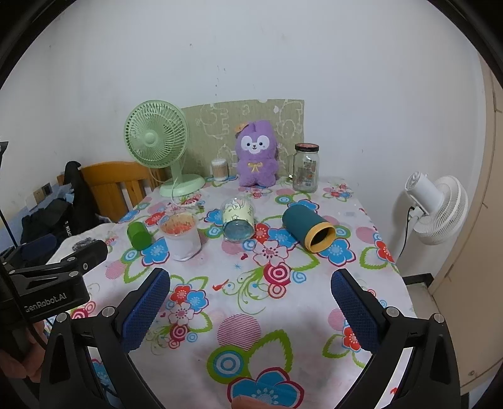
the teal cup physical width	6.5 cm.
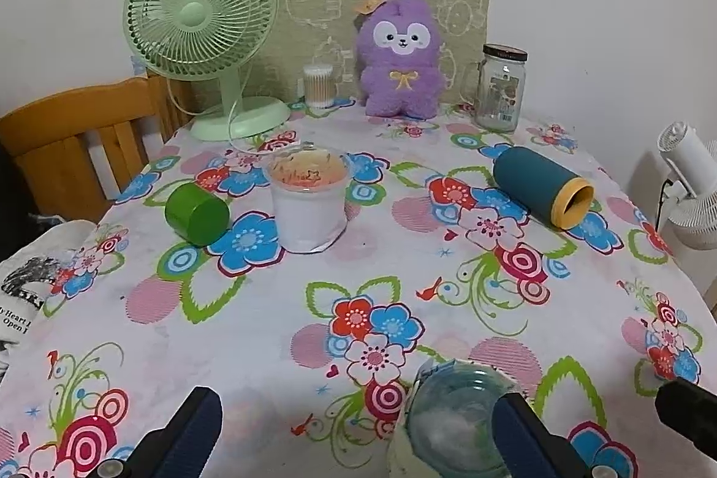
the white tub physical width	6.2 cm.
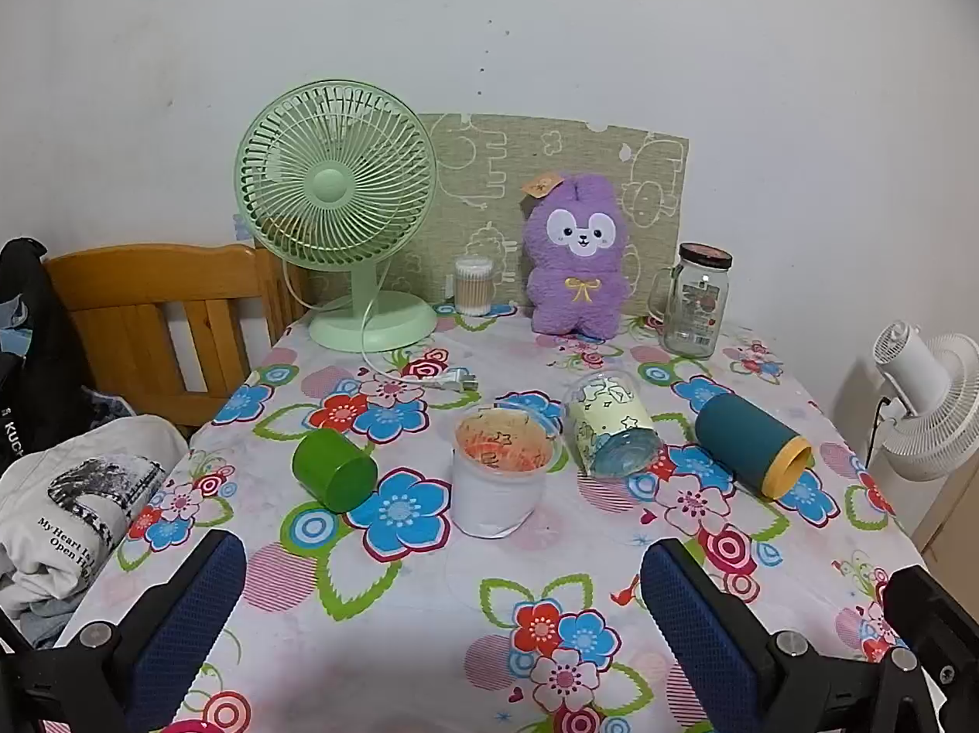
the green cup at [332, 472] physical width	6.6 cm.
